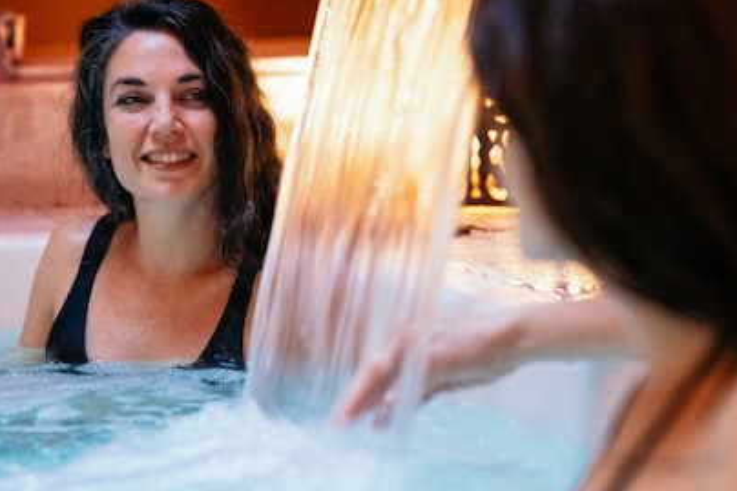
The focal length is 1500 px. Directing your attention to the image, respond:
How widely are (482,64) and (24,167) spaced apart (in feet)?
9.89

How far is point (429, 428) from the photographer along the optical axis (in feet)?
6.10

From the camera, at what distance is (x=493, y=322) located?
1219mm

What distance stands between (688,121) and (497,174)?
2.31 m

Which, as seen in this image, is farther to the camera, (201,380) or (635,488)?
(201,380)

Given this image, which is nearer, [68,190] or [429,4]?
[429,4]

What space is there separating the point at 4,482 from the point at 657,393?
0.97 metres

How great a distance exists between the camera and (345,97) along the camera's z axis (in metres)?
2.03

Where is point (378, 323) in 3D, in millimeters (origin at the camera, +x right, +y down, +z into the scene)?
(12, 91, 1747)

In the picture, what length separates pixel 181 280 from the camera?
245 centimetres

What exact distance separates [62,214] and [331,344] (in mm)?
1880

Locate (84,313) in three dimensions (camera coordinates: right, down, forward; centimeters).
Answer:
(-46, 11, 245)

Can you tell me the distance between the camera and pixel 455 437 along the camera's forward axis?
1.84 m

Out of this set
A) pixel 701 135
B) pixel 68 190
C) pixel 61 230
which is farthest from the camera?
pixel 68 190

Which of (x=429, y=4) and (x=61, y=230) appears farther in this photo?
(x=61, y=230)

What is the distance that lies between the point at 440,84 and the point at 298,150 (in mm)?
331

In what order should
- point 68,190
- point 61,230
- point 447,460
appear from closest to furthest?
point 447,460 → point 61,230 → point 68,190

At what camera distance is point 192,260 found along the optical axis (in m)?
2.44

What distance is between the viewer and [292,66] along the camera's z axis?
3.80m

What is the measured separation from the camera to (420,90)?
186 cm

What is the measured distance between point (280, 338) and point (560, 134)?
1.20 meters

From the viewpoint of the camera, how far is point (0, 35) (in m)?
3.82

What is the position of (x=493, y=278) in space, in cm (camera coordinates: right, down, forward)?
(18, 5, 218)
